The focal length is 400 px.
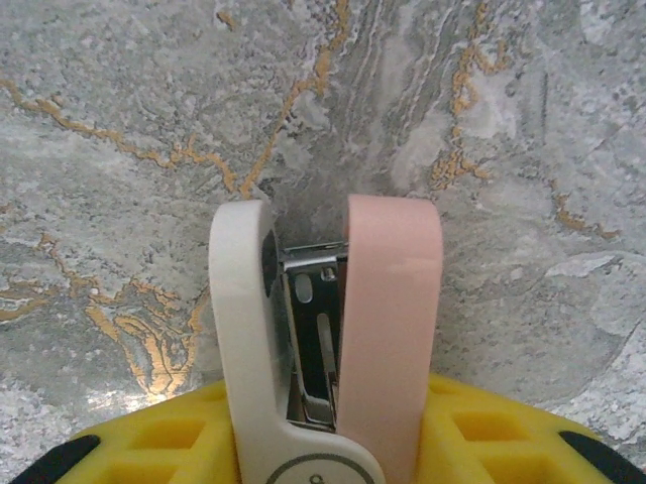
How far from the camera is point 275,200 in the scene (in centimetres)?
8.5

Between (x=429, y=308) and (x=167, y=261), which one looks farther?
(x=167, y=261)

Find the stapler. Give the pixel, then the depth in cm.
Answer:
(388, 304), 6.4 cm

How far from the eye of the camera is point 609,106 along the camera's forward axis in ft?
0.26

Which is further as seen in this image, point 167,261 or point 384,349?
point 167,261

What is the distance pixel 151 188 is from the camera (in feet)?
0.28

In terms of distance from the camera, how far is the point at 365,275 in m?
0.06

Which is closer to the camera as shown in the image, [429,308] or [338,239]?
[429,308]

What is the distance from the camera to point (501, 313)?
0.09 m

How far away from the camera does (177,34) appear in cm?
7.7

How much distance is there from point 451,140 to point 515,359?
5.4cm

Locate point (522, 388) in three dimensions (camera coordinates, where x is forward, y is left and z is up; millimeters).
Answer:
(95, -48, -36)

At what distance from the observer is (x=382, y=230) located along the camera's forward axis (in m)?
0.06

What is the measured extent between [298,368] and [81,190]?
61 millimetres

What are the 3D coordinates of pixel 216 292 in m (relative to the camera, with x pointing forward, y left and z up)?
(0.064, 0.018, -0.008)

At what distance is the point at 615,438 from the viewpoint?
9.8 centimetres

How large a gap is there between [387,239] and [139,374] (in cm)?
7.2
